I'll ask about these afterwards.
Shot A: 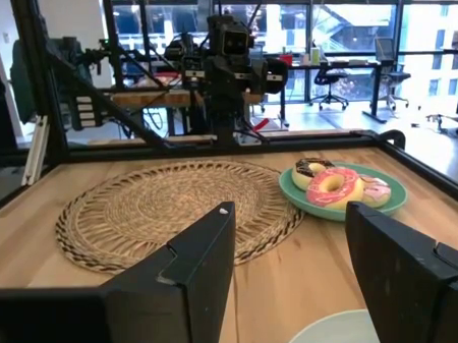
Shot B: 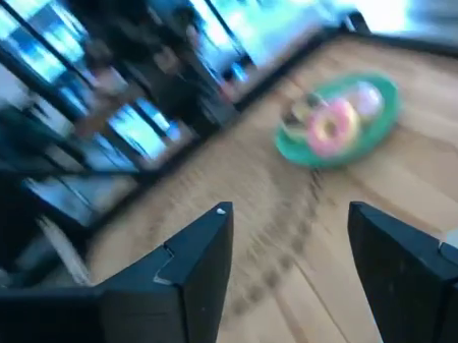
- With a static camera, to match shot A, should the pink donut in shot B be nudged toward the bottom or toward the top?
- toward the bottom
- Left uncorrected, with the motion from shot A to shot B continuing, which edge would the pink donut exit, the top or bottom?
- top
